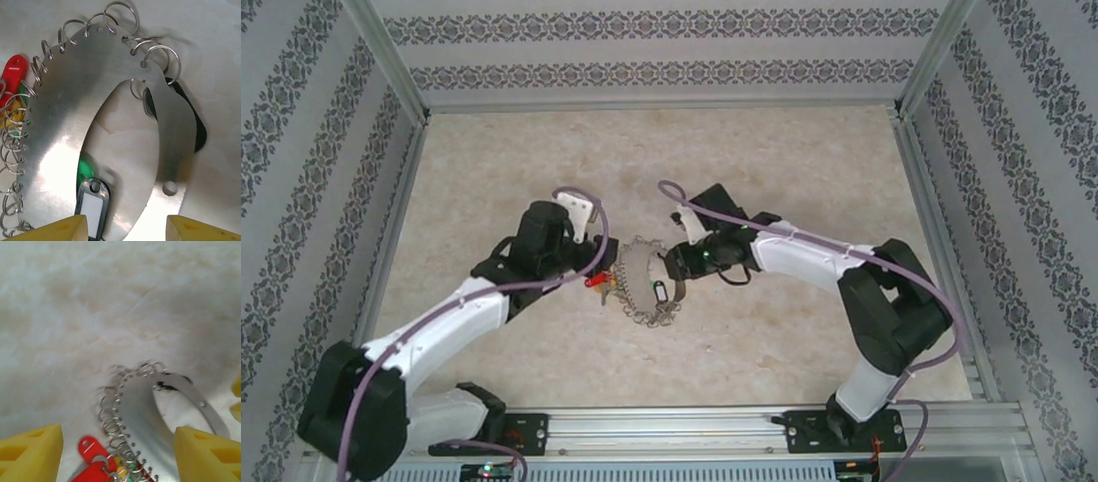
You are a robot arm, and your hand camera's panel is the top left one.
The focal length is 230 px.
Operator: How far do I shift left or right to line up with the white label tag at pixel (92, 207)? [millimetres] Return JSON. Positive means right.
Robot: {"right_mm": -23}
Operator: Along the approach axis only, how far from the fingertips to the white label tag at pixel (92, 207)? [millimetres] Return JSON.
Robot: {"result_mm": 49}
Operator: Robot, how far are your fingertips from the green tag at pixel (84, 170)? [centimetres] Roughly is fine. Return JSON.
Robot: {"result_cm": 7}
